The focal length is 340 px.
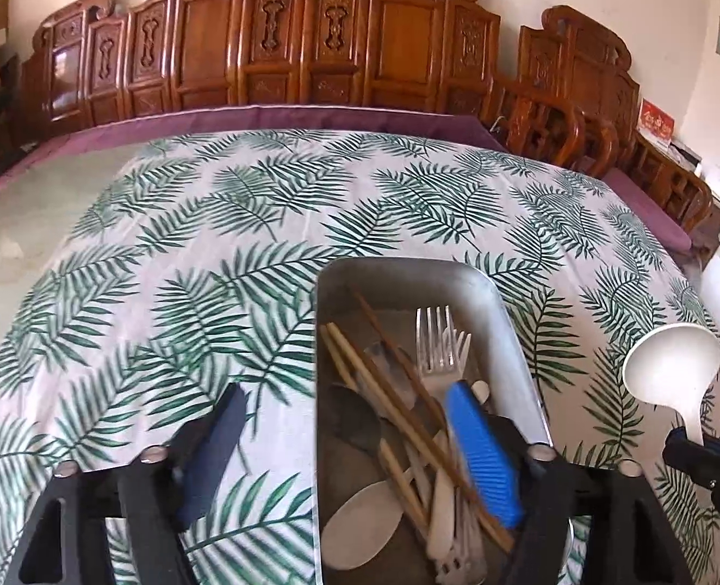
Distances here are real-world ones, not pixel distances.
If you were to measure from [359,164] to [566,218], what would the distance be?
31.4 centimetres

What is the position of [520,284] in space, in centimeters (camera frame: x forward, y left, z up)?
(30.4, -15.9, 0.8)

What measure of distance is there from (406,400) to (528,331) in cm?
13.7

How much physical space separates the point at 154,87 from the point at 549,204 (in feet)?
4.303

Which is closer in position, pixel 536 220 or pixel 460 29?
pixel 536 220

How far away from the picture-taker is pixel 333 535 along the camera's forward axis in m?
0.129

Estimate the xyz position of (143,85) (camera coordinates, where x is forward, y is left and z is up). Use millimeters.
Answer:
(884, 804, 791)

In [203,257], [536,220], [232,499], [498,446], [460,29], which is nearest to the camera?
[498,446]

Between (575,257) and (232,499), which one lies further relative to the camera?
(575,257)

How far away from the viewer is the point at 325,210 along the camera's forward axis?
13.77 inches

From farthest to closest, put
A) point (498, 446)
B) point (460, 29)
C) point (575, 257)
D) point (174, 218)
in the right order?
point (460, 29) → point (575, 257) → point (174, 218) → point (498, 446)

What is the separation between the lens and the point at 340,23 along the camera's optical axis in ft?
2.841

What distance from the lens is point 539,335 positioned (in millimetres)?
262

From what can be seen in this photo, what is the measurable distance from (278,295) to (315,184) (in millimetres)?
184

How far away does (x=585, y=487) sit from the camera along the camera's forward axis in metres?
0.062

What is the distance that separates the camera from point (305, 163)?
42.5 cm

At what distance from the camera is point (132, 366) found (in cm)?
19.8

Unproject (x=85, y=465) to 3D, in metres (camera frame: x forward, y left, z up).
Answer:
(0.140, 0.178, -0.112)

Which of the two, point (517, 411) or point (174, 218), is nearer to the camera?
point (517, 411)

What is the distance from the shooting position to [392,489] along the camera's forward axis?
0.162 meters

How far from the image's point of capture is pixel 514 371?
0.184 m

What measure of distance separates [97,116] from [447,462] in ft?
5.140

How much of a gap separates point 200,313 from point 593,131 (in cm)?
96.4
